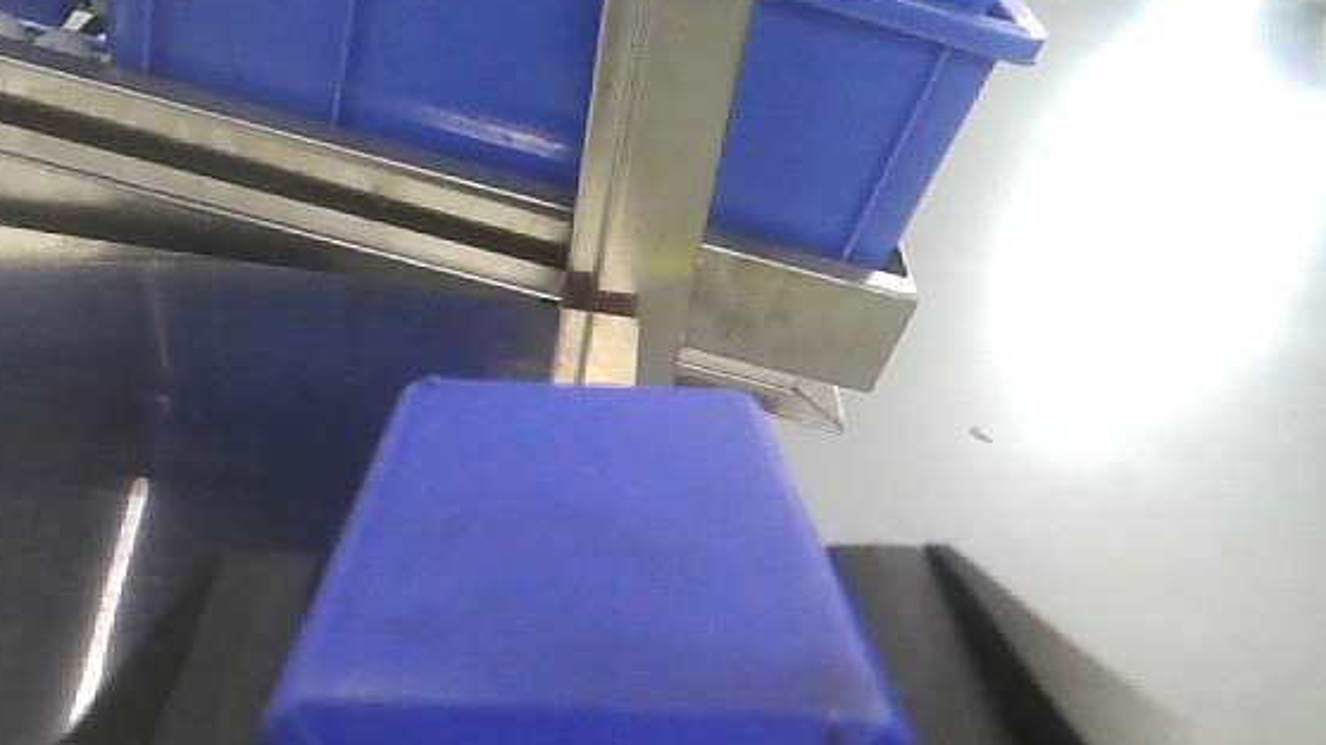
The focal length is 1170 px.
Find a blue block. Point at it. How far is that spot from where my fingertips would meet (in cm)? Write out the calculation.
Where the fingertips would meet: pixel (575, 601), depth ≈ 12.0 cm
Blue block: pixel (582, 691), depth ≈ 8.1 cm
Ahead = object depth - fingertip depth = 8.1 - 12.0 = -3.9 cm
Right of the fingertips ≈ 0.0 cm
Down from the fingertips ≈ -0.4 cm
Straight-line distance = √(ahead² + right² + down²) = √((-3.9)² + 0.0² + (-0.4)²) = 3.9 cm
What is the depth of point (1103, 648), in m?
1.431
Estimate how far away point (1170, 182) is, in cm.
256.6
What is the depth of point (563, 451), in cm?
12.3
